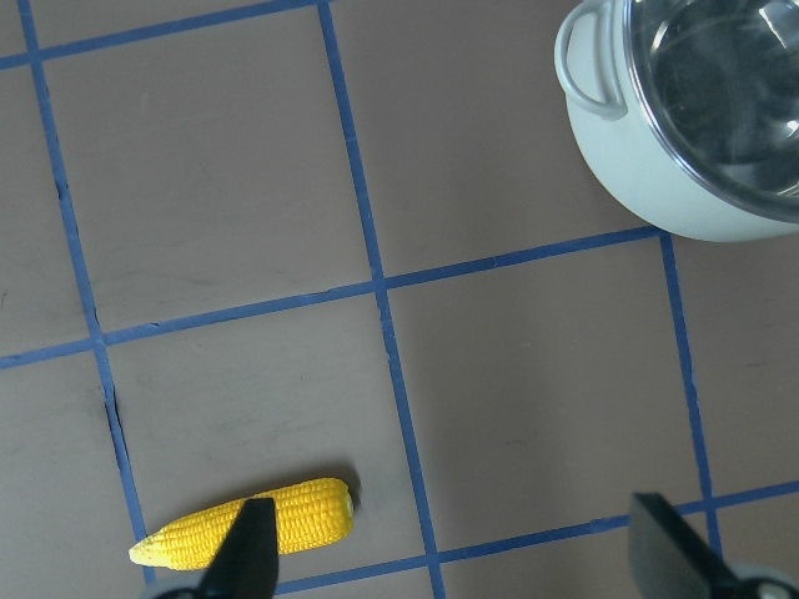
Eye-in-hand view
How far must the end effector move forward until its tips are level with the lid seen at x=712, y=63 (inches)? I'd say 12 in.
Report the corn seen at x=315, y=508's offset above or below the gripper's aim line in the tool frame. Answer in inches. Move the gripper 5 in down.
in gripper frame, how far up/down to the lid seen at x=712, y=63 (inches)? It's 8 in up in the gripper's frame.
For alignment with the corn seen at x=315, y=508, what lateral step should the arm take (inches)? That's 3 in left.
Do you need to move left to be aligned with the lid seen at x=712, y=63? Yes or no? No
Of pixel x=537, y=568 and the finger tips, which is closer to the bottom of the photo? Pixel x=537, y=568 is nearer the bottom of the photo than the finger tips.
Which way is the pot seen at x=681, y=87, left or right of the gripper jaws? It's right for the pot seen at x=681, y=87.
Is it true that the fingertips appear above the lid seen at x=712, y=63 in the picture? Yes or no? No.
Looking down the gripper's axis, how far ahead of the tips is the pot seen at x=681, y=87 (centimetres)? Approximately 29 cm.
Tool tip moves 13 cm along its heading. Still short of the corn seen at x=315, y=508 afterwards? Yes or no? Yes
